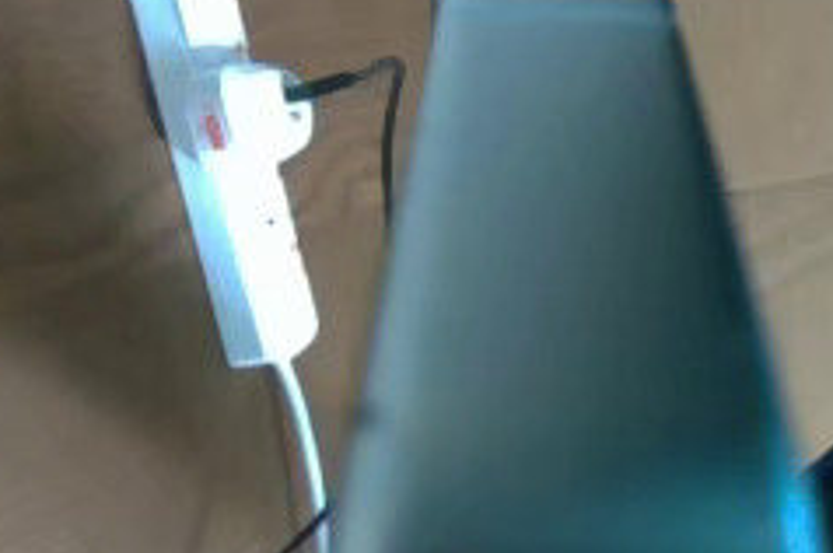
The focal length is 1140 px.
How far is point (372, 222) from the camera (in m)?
0.744
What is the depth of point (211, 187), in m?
0.566
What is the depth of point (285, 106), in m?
0.563
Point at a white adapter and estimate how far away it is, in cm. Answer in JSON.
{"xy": [239, 127], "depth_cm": 54.3}
